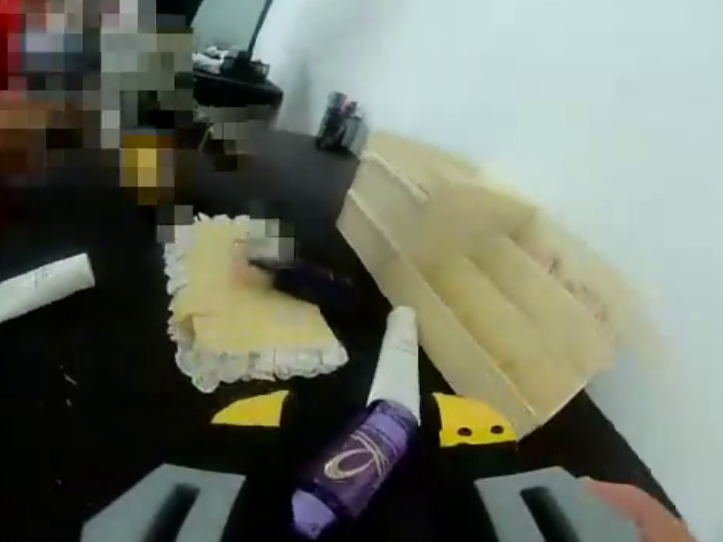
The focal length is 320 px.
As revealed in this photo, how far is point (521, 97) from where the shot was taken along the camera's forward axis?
41.4cm

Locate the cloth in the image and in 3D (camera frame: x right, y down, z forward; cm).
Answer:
(247, 317), at (-8.5, 3.6, 22.9)

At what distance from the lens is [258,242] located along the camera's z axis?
25.2 centimetres

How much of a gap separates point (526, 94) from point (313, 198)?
0.381m

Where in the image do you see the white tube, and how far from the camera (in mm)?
(395, 359), 262 mm

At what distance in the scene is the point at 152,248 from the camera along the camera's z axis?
0.266 meters

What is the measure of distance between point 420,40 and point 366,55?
0.219m

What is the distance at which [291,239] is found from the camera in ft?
1.227

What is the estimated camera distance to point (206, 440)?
7.2cm

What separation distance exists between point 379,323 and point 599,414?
12.70 inches

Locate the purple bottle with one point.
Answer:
[351,464]

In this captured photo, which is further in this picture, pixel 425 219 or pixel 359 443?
pixel 425 219

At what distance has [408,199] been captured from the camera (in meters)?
0.320

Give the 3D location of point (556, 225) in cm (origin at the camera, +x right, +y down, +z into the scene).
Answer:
(26.3, -5.7, 37.7)

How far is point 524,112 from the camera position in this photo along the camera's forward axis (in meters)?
0.413

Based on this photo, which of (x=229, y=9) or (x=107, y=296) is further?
(x=229, y=9)

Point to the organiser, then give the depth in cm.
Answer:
[484,288], 32.1 cm

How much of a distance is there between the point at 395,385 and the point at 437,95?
21.69 inches

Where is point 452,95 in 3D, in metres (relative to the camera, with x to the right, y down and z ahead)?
(0.172, -0.328, 0.528)

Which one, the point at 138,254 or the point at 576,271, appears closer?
the point at 138,254

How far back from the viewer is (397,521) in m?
0.160
